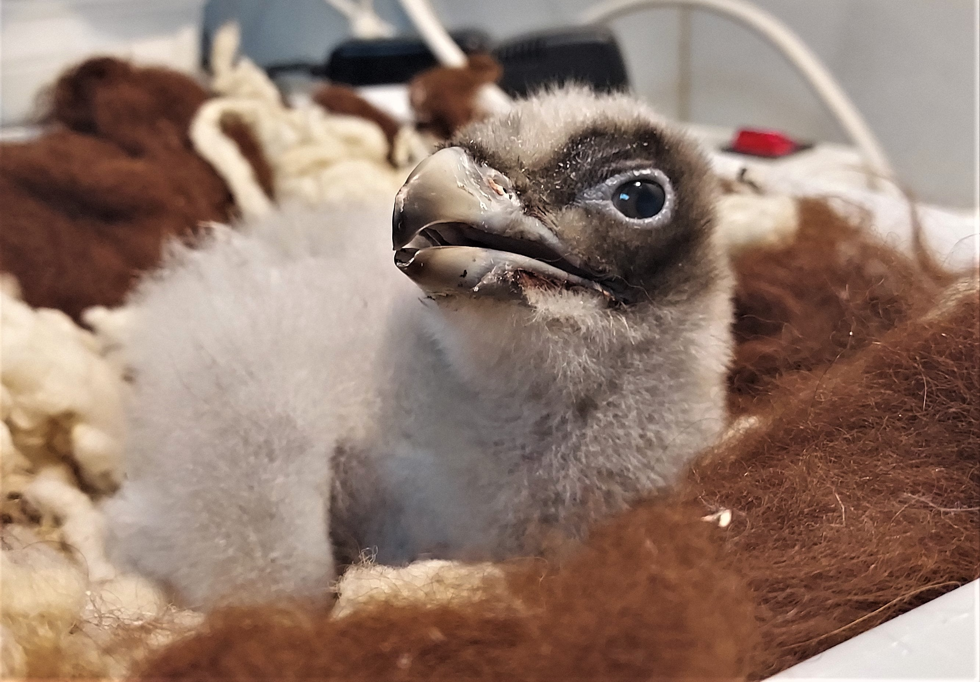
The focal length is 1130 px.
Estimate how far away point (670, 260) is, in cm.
16.7
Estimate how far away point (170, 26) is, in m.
0.327
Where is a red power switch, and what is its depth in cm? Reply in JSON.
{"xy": [764, 143], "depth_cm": 31.6}
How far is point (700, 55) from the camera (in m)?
0.423
